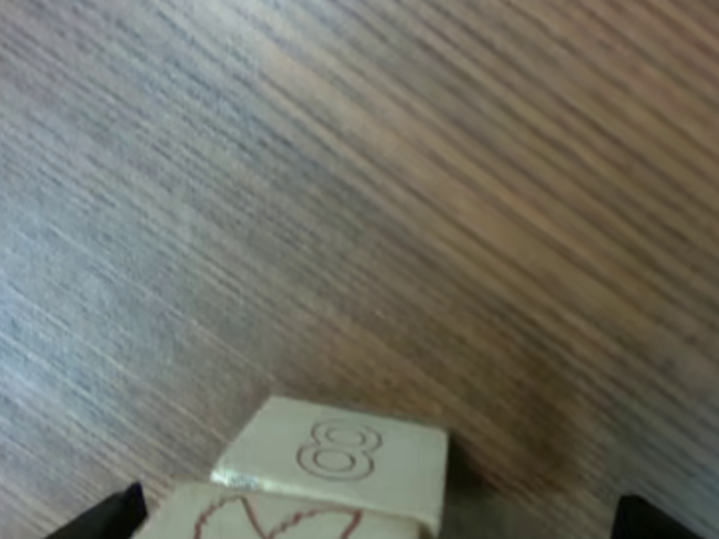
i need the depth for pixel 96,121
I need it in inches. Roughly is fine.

Estimated at 4 inches.

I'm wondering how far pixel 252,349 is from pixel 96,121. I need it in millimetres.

That's roughly 46 millimetres.

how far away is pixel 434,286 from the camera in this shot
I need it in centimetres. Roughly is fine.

Pixel 434,286 sits about 10 centimetres away.

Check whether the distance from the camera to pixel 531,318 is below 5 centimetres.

no

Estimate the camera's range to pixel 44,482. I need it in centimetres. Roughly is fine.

Close to 12 centimetres.

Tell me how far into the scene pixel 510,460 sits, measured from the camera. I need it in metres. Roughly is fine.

Pixel 510,460 sits about 0.11 metres away.

